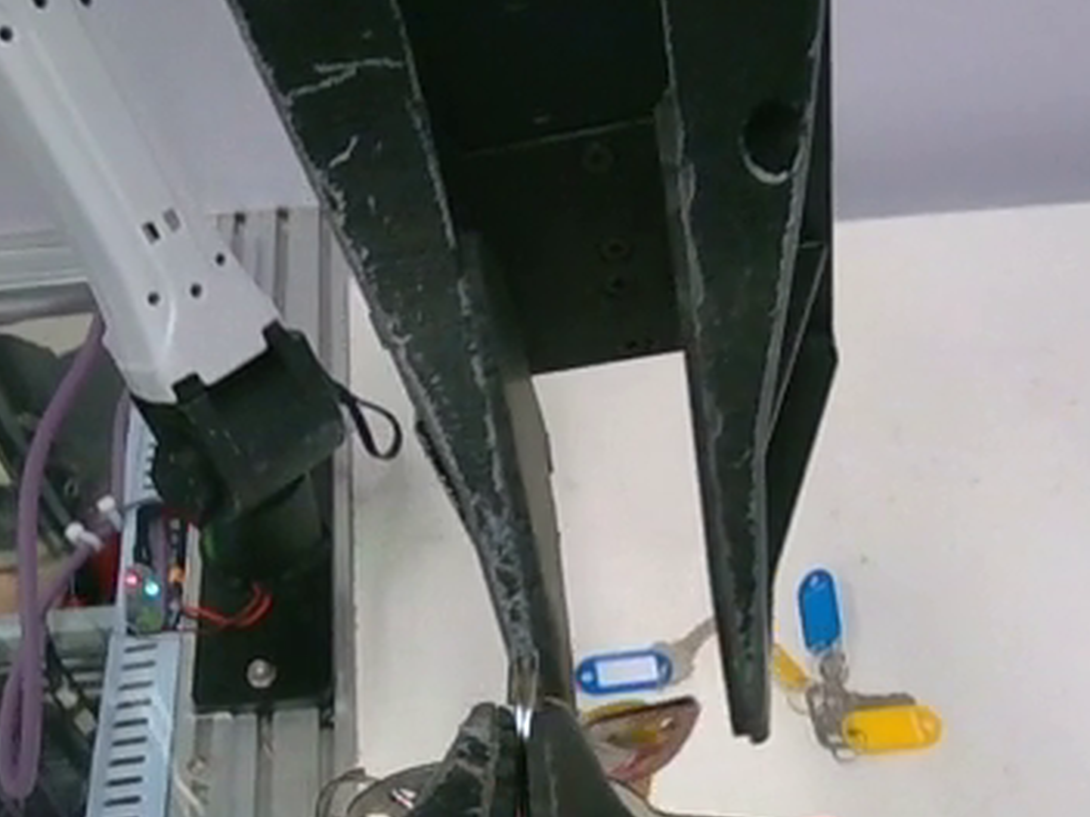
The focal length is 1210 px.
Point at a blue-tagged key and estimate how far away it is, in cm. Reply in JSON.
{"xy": [819, 589], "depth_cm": 61.4}
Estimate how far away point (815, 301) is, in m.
0.183
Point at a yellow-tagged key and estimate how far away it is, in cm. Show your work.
Pixel: (899, 722)
Endpoints: (843, 730), (939, 722)
Apparent size = sqrt((939 - 843)**2 + (730 - 722)**2) = 96 px
Actual size ~ 4.6 cm
Depth = focal length * actual size / apparent size = 1210 * 4.6 / 96 = 58.0 cm
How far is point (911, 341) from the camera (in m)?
0.744
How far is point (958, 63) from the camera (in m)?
0.800
